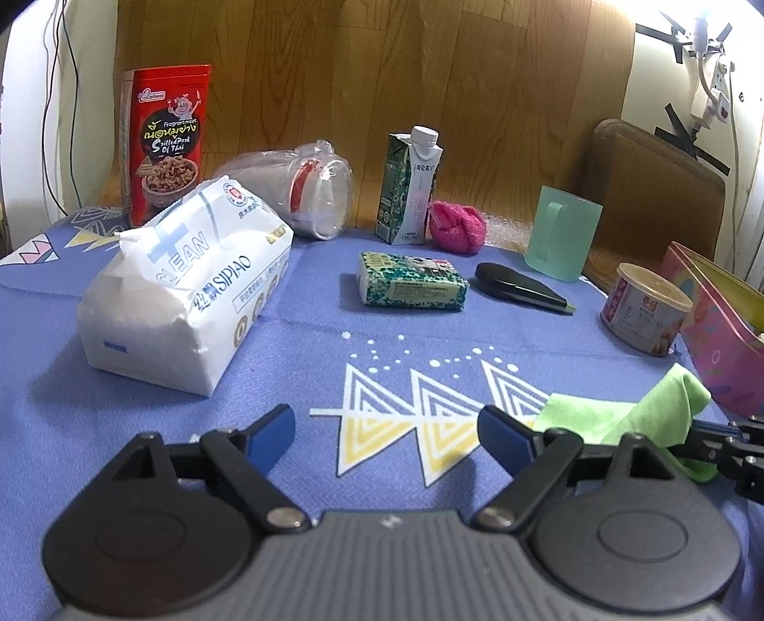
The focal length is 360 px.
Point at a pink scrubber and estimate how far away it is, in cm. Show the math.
Pixel: (457, 227)
Edge pixels: (429, 223), (485, 234)
Size in the image = sqrt((485 - 429)^2 + (234 - 223)^2) = 57 px
True size ≈ 6.5 cm
Distance from the camera = focal length * true size / size in the image = 360 * 6.5 / 57 = 41.1 cm
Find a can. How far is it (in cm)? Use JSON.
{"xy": [645, 311], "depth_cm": 25.2}
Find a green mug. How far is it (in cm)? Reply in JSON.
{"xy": [566, 220], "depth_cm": 35.5}
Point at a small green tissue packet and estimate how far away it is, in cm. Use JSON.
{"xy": [396, 281], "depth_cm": 24.5}
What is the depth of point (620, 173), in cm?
40.5
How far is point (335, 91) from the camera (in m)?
0.38
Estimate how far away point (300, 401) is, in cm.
16.9
